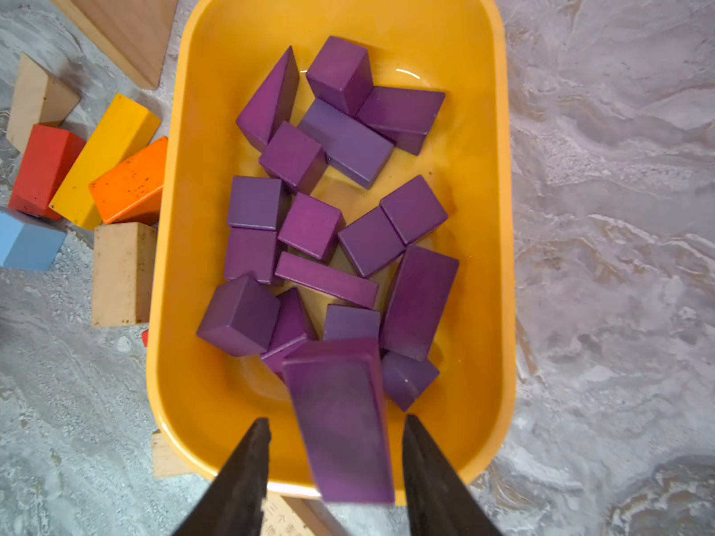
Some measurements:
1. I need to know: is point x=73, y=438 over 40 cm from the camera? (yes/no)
No.
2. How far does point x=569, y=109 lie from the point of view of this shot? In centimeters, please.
The camera is 21.7 cm from point x=569, y=109.
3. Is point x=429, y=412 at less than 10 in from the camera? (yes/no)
Yes.
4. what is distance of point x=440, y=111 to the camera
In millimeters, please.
202 mm.
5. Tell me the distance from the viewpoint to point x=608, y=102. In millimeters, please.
The depth is 217 mm.
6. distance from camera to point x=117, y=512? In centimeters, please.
I'd say 18.6 cm.
